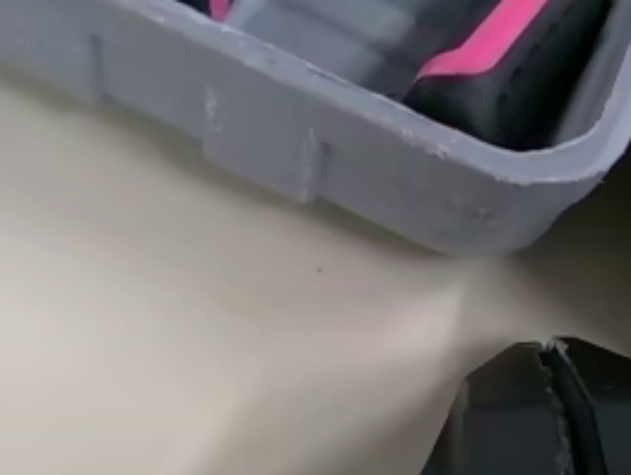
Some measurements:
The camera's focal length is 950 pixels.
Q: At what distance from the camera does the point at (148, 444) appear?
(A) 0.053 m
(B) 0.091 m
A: B
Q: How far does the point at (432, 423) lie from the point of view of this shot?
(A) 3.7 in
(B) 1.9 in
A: A
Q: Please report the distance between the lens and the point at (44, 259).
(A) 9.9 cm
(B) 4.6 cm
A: A
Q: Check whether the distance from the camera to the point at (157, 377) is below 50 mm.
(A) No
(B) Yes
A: A
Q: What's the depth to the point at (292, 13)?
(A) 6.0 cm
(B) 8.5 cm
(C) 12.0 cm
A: C
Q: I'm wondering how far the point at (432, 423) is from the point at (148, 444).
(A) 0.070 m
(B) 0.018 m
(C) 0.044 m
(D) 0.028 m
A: D
